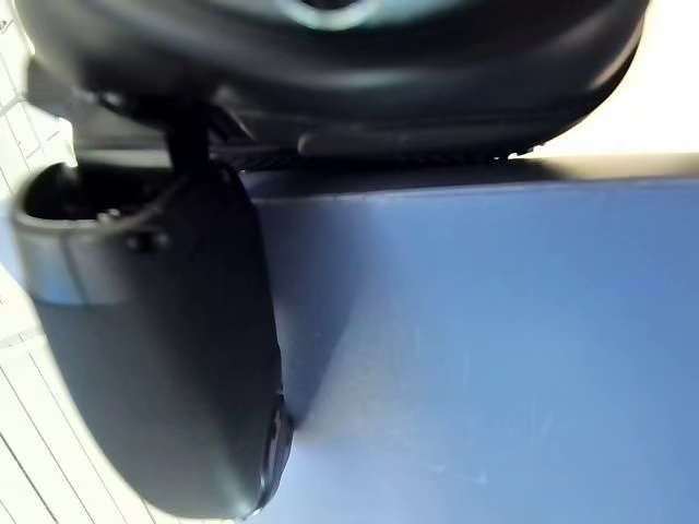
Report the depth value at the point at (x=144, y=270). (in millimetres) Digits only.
44

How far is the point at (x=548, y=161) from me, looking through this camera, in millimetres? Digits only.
62

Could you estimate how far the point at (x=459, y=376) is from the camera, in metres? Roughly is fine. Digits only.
0.07

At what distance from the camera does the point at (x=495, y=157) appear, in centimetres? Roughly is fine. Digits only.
6

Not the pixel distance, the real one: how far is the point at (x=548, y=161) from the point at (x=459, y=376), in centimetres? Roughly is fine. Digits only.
5

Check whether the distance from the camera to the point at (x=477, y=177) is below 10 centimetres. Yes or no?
Yes

